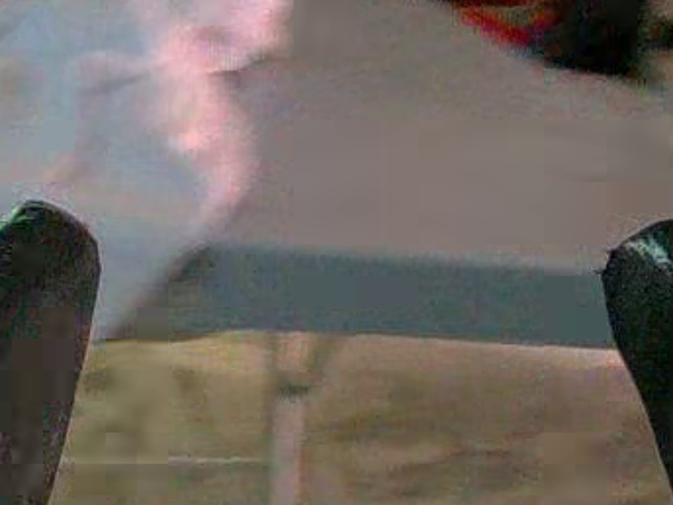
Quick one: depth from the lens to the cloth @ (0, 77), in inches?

11

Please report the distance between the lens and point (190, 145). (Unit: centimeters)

30

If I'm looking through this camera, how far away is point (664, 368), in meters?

0.09

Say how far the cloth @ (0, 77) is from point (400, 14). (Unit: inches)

25

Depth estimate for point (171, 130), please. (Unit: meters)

0.29

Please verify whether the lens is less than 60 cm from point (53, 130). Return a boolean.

true

